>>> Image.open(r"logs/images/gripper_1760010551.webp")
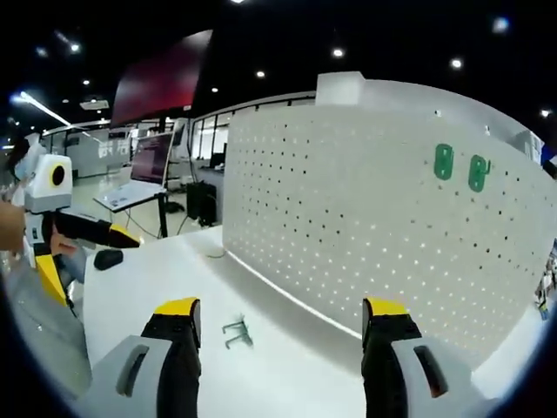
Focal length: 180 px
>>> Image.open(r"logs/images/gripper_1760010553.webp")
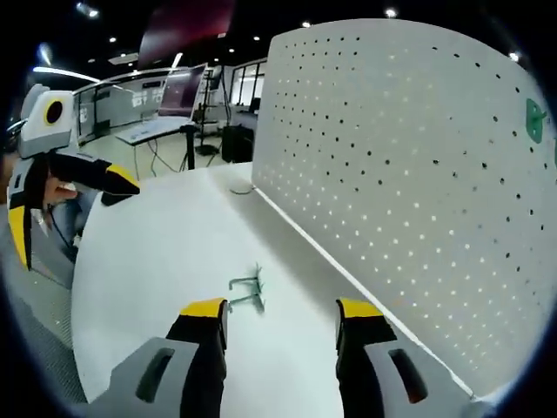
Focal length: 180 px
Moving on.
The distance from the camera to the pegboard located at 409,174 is 6.2 inches.
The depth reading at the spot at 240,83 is 192.0 inches.
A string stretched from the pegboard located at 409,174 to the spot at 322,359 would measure 8.7 inches.
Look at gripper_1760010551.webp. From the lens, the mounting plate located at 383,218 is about 8.6 inches away.
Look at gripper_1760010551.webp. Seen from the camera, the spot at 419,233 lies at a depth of 7.3 inches.
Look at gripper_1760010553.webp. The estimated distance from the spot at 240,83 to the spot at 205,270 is 259.1 inches.
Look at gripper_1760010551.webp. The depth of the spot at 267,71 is 117.3 inches.
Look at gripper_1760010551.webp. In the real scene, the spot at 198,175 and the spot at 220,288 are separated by 107.4 inches, point to point.
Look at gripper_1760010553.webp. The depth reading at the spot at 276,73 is 10.8 inches.
